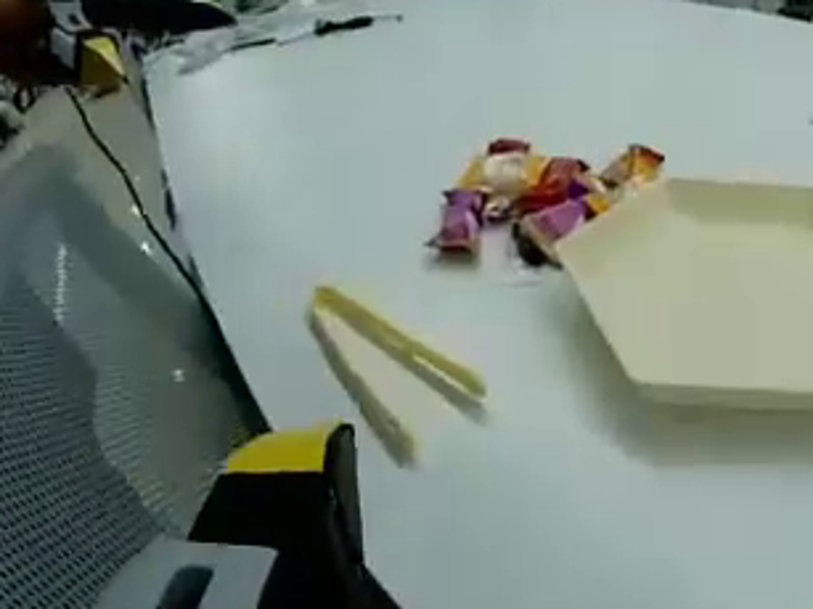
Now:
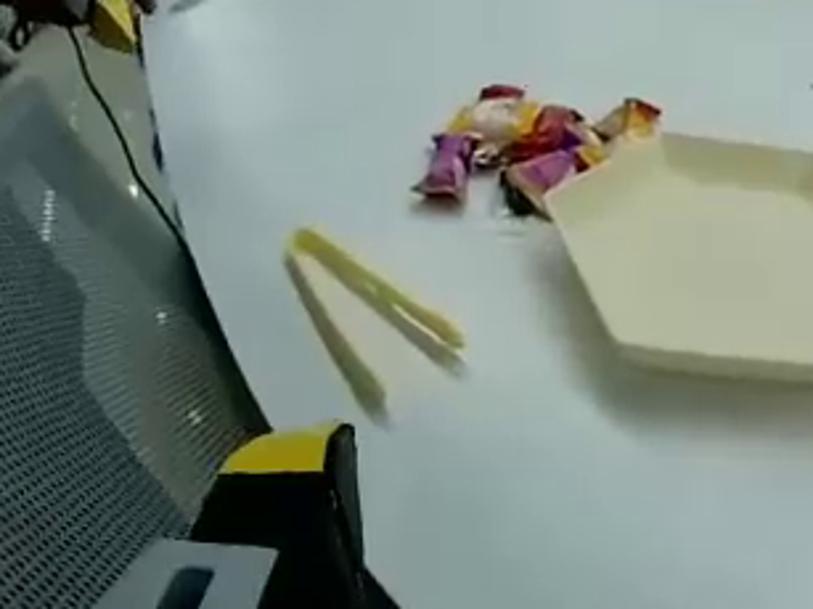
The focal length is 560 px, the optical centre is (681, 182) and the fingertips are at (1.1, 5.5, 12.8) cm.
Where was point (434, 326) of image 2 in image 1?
[456, 375]
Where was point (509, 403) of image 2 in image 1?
[530, 445]
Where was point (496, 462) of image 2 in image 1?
[521, 500]
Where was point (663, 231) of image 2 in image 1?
[673, 273]
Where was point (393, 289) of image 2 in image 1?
[414, 342]
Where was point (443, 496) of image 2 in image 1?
[470, 535]
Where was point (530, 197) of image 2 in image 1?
[542, 247]
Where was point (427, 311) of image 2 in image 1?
[449, 361]
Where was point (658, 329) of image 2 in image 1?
[672, 367]
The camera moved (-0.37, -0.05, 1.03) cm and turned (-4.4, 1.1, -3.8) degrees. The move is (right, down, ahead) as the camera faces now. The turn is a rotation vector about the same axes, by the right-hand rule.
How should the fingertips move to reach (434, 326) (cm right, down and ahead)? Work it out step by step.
Match in image 1: (456, 375)
Lens distortion: too large to triangulate
Depth ~ 24.2 cm
Right of the camera ~ -11.8 cm
Down from the camera ~ 6.9 cm
Offset = (right, down, depth) - fingertips = (-11.8, 6.9, 24.2) - (1.1, 5.5, 12.8) = (-12.9, 1.4, 11.4) cm
Is that point where the fingertips would close? no
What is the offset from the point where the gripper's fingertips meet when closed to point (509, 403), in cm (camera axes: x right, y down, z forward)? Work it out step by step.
Match in image 1: (530, 445)
Lens distortion: too large to triangulate
Depth ~ 22.1 cm
Right of the camera ~ -7.4 cm
Down from the camera ~ 9.6 cm
Offset = (right, down, depth) - fingertips = (-7.4, 9.6, 22.1) - (1.1, 5.5, 12.8) = (-8.5, 4.1, 9.3) cm
Is that point where the fingertips would close? no
